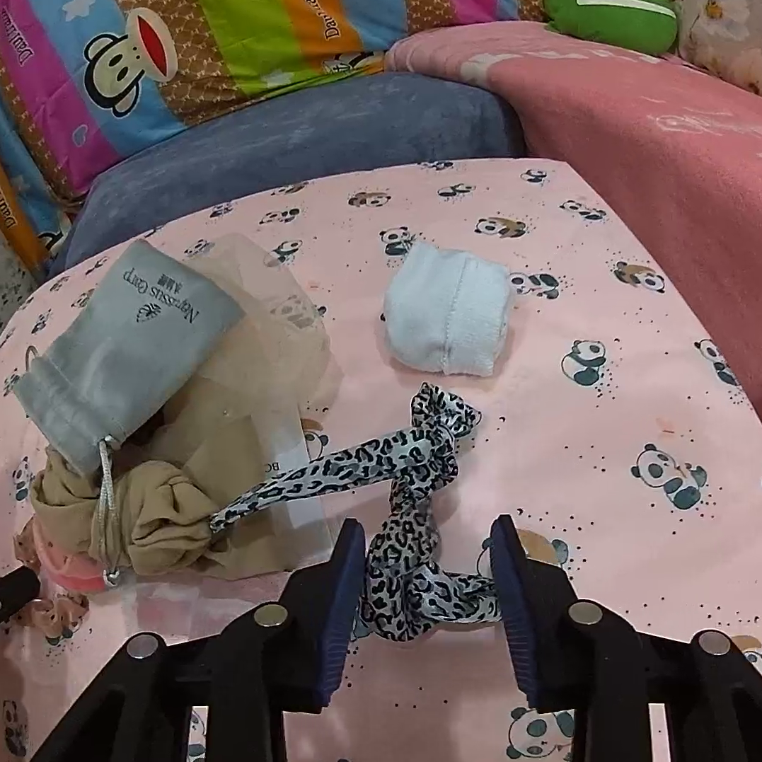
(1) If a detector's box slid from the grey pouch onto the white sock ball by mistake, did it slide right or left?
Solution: right
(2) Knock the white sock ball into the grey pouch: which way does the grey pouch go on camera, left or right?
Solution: left
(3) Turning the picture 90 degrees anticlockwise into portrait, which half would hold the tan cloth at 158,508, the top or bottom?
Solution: bottom
